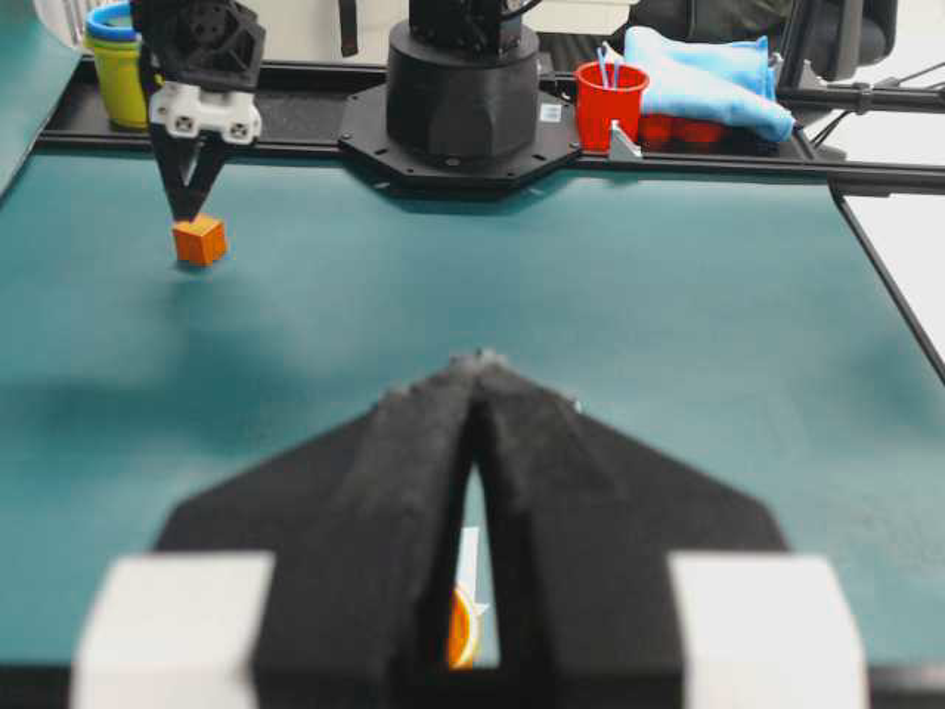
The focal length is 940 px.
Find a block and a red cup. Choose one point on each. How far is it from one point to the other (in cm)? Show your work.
Block: pixel (200, 241), depth ≈ 64.5 cm
Red cup: pixel (609, 104), depth ≈ 79.8 cm
Gap across the image ≈ 33.4 cm
Depth gap = 79.8 − 64.5 = 15.3 cm
Distance = √(gap across the image² + depth gap²) = √(33.4² + 15.3²) = 36.7 cm
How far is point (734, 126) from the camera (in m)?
0.85
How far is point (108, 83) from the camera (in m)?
0.79
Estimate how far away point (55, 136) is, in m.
0.78
